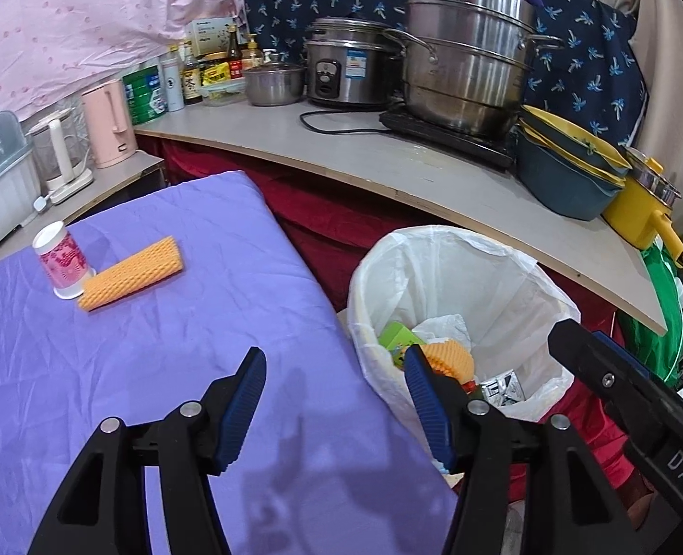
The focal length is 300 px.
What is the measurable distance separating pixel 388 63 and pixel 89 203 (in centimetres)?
80.0

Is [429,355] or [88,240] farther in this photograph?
[88,240]

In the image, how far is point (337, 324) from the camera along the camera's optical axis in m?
0.277

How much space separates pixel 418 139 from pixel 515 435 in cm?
58.6

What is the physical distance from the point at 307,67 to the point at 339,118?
21.2 centimetres

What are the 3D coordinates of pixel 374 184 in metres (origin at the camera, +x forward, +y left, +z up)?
(0.396, -0.047, 0.130)

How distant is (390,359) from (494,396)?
0.376 feet

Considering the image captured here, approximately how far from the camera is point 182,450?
0.056 metres

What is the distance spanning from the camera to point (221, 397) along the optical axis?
8.0cm

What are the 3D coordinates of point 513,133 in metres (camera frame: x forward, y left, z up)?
(0.503, -0.375, 0.309)

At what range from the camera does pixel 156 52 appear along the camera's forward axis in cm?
66.6

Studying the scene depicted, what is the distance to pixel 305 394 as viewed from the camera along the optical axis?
0.222m

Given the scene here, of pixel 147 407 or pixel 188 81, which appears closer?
pixel 147 407

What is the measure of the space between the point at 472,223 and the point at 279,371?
0.952ft

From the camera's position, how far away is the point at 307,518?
151 millimetres

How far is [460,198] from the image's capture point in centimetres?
38.4

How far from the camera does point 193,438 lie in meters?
0.063

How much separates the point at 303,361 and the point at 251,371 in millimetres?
151

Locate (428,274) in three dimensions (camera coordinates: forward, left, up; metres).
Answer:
(0.385, -0.116, 0.004)

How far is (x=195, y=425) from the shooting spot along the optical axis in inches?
2.60

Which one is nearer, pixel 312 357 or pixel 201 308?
pixel 312 357

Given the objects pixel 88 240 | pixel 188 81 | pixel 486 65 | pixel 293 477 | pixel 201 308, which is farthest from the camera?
pixel 188 81

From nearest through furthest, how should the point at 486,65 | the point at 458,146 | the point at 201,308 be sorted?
the point at 201,308 → the point at 486,65 → the point at 458,146
